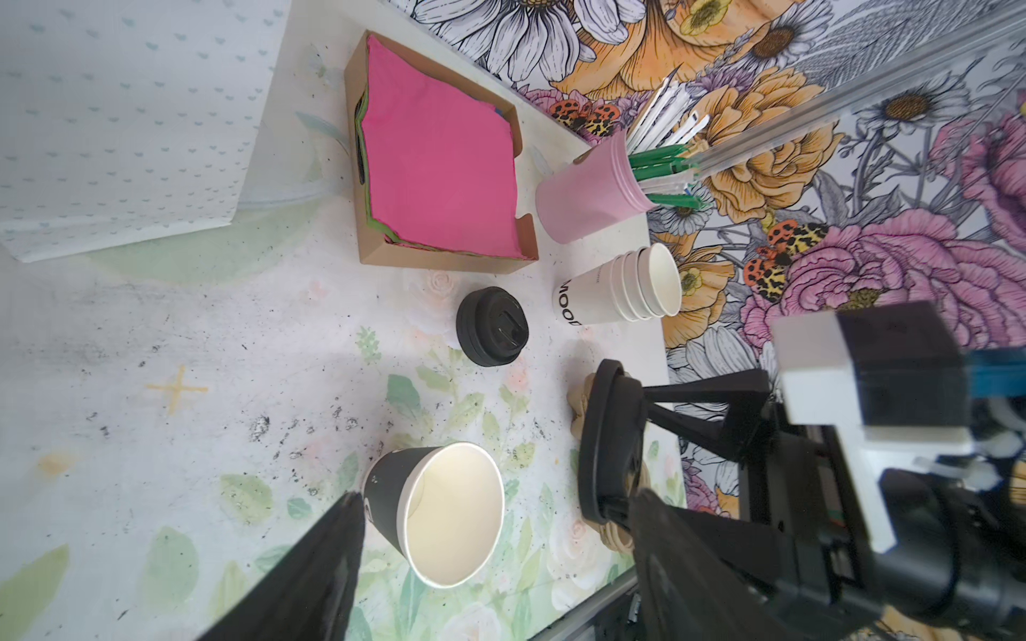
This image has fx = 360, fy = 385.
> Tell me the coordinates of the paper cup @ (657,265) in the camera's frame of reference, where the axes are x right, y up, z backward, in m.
[0.191, 0.052, -0.440]
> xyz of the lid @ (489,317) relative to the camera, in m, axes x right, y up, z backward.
[-0.014, -0.006, -0.403]
